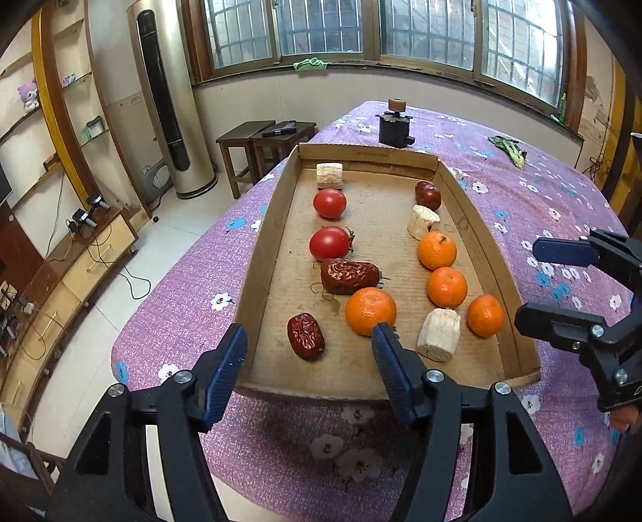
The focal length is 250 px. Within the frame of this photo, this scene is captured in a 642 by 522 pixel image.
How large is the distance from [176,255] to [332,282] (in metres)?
1.455

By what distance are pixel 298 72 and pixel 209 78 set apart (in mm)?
835

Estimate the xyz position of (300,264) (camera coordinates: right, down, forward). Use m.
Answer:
(-0.007, 0.001, 0.211)

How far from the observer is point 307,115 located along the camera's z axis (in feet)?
4.572

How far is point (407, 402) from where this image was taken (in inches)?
2.62

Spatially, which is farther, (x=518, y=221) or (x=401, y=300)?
(x=518, y=221)

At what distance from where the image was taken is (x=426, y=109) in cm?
107.0

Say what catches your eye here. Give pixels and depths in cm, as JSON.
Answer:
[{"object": "brown spool", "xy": [397, 105], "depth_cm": 35.8}, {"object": "shallow cardboard tray", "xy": [381, 207], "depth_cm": 26.5}, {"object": "date", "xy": [306, 335], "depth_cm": 14.8}]

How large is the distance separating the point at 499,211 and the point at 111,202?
7.018 feet

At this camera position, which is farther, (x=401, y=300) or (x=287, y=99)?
(x=287, y=99)

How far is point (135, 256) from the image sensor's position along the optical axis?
139.5cm

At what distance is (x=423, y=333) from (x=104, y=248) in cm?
164.4

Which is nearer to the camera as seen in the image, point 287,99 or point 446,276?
point 446,276

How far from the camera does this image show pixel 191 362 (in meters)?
0.157

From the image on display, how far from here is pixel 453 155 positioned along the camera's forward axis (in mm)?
382

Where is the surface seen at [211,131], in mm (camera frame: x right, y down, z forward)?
(-807, -1090, 1729)

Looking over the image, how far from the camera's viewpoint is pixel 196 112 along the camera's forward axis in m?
1.477

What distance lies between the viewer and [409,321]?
6.68 inches
